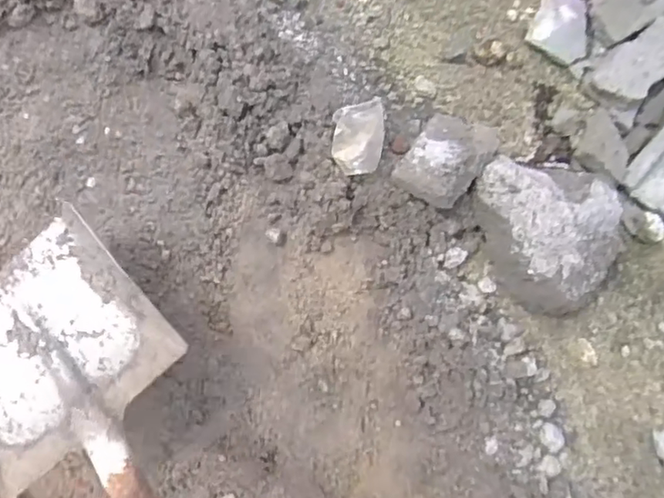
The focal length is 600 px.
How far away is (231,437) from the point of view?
0.753 meters

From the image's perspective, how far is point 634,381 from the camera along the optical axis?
88.1cm

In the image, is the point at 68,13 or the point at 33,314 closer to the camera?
the point at 33,314

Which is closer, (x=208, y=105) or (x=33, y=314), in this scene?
(x=33, y=314)

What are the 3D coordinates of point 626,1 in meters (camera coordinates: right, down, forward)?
(0.430, -0.361, 0.917)

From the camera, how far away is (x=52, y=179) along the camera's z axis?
2.423 ft

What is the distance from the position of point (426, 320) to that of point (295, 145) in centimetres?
29.5

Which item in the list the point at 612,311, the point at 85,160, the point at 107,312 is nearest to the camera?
the point at 107,312

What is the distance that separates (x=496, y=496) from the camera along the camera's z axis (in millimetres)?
796

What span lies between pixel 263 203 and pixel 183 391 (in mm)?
269

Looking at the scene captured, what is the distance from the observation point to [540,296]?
81.8 centimetres

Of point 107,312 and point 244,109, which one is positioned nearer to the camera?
point 107,312

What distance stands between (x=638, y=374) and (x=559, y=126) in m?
0.377

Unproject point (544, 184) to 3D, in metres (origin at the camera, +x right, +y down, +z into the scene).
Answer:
(0.272, -0.082, 0.789)

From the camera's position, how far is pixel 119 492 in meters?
0.495

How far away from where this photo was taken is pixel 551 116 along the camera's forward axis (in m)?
0.898

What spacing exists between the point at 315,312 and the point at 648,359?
0.495 meters

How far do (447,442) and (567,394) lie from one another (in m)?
0.190

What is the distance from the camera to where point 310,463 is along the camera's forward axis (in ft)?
2.563

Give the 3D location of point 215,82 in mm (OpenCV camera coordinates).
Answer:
(-153, -217, 787)

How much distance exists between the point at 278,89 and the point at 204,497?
0.537 meters

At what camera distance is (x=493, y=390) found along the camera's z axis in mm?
794

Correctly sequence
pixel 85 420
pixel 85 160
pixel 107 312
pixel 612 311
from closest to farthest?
pixel 85 420, pixel 107 312, pixel 85 160, pixel 612 311
